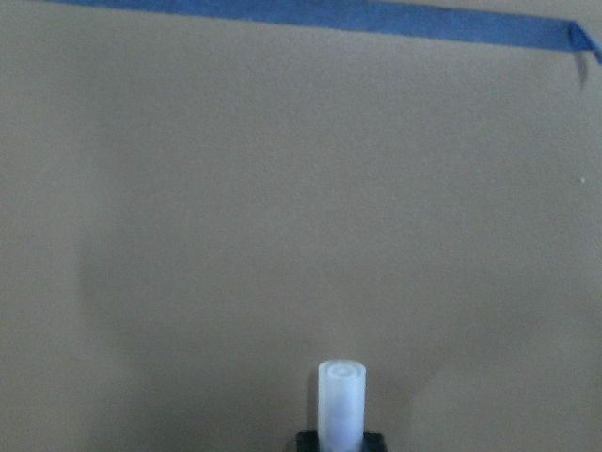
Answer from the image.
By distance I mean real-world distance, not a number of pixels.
### How far is it from point (415, 360) over to point (84, 427)? A rough figure will do. Don't use digits.
Thirteen centimetres.

### what is distance between point (64, 137) and point (20, 347)
A rough figure will do. Don't use digits.
Eight centimetres.

### From where this photo was taken, how far away is point (84, 427)? A rough figure will do. Don't use digits.
Sixteen centimetres.

### Distance of point (324, 369) from the lens? A rough figure will do. Don't use digits.
Fifteen centimetres.

### the depth at point (139, 80)? A rough figure will do. Don't use digits.
Fifteen centimetres.

### Can you tell how far point (415, 360) is from the camera? A rough figure will do. Don't use digits.
Sixteen centimetres.

